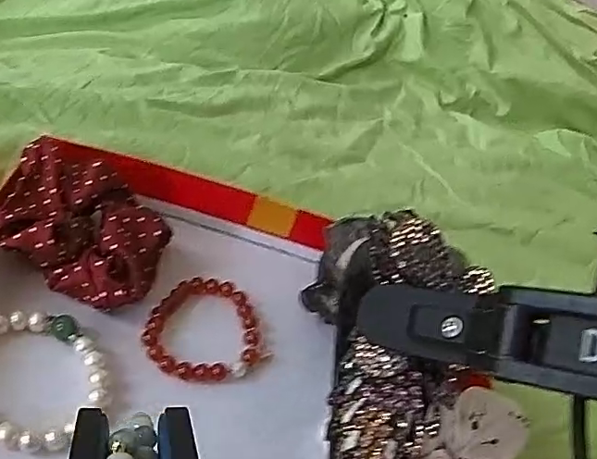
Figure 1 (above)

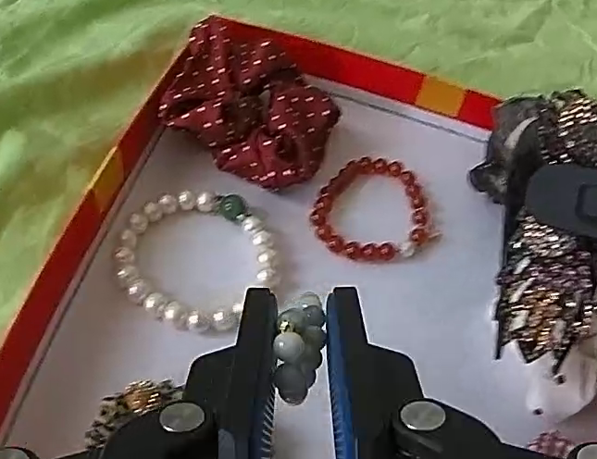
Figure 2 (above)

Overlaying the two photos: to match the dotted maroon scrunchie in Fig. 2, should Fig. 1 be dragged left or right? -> right
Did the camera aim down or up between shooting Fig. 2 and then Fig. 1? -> up
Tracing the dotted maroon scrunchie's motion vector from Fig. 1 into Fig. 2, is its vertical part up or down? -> up
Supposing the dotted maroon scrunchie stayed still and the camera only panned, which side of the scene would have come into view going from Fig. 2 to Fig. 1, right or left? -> right
